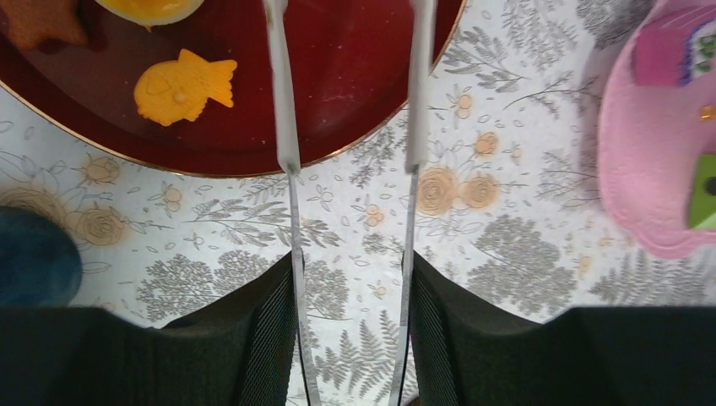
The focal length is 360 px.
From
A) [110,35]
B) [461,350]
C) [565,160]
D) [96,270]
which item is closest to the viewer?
[461,350]

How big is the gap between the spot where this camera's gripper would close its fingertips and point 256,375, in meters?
0.08

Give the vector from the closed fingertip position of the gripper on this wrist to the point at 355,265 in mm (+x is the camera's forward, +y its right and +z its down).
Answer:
(143, -2, 28)

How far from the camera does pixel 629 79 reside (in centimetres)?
29.0

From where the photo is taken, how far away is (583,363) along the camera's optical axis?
0.03 meters

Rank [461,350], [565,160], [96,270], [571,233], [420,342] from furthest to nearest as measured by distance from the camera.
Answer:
1. [571,233]
2. [565,160]
3. [96,270]
4. [420,342]
5. [461,350]

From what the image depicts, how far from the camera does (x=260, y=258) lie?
10.78 inches

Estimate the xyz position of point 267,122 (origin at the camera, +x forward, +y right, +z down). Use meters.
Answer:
(0.244, -0.062, -0.057)

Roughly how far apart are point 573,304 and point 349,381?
0.23 m

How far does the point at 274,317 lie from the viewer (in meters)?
0.09

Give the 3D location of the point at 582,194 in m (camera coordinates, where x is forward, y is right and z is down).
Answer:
(0.321, 0.198, -0.011)

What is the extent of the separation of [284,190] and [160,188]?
0.272 feet

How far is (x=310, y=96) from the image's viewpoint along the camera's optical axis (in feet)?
0.81

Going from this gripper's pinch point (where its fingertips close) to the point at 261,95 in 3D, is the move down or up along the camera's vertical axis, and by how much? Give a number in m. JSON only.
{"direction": "up", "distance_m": 0.092}

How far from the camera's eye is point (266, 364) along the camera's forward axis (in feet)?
0.27

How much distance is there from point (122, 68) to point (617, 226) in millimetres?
420

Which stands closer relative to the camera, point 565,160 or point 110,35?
point 110,35

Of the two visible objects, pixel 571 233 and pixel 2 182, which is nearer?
pixel 2 182

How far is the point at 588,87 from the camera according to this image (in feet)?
0.96

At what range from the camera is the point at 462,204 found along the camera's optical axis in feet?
0.98

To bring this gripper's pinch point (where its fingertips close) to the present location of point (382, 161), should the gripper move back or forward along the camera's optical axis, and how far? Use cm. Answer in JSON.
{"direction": "forward", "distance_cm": 12.3}

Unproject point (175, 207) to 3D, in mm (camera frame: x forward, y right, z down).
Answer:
(250, -128, 1)

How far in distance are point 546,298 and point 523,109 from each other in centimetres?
18.3

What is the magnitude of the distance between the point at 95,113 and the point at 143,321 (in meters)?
0.15

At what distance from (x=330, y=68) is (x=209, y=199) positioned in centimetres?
12.2

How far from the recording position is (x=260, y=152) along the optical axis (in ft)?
0.81
